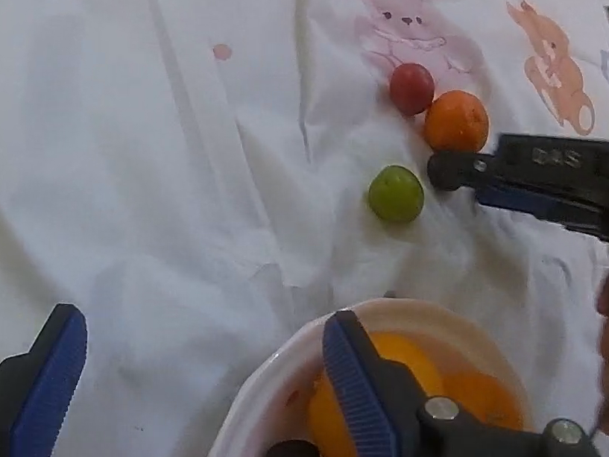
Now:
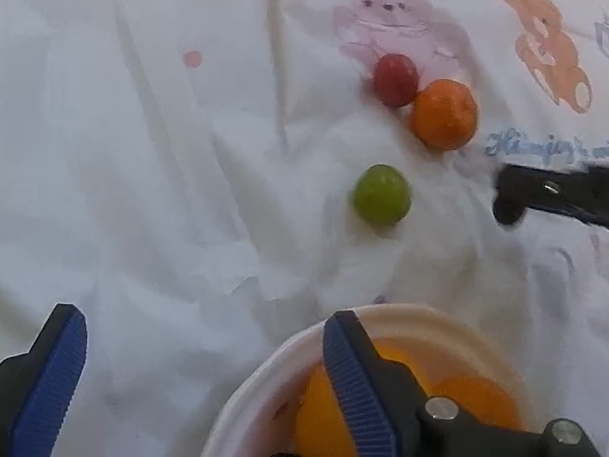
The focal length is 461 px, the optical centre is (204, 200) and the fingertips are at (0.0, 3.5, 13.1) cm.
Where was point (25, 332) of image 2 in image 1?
[44, 307]
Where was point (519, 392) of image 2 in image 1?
[521, 390]
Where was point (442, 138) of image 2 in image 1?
[453, 145]
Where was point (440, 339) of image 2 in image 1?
[446, 336]
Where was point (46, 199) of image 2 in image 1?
[75, 174]
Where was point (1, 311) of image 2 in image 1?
[27, 278]
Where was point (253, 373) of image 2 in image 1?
[266, 359]
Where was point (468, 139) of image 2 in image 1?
[478, 148]
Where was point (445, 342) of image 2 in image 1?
[451, 339]
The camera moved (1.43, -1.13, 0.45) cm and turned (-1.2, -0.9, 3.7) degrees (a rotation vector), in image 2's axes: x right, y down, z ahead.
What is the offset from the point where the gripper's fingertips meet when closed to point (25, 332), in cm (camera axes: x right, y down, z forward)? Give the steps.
Same point in image 1: (44, 307)
Lens distortion: too large to triangulate
Estimated depth ≈ 15.9 cm
Right of the camera ≈ -6.7 cm
Down from the camera ≈ 5.0 cm
Offset = (right, down, depth) − fingertips = (-6.7, 5.0, 15.9) − (0.0, 3.5, 13.1) = (-6.7, 1.5, 2.8) cm
Is that point where the fingertips would close? no
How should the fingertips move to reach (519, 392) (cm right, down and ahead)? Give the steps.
Same point in image 1: (521, 390)
Lens distortion: too large to triangulate
Estimated depth ≈ 19.1 cm
Right of the camera ≈ 17.2 cm
Down from the camera ≈ 10.5 cm
Offset = (right, down, depth) − fingertips = (17.2, 10.5, 19.1) − (0.0, 3.5, 13.1) = (17.2, 7.0, 6.0) cm
Is that point where the fingertips would close? no
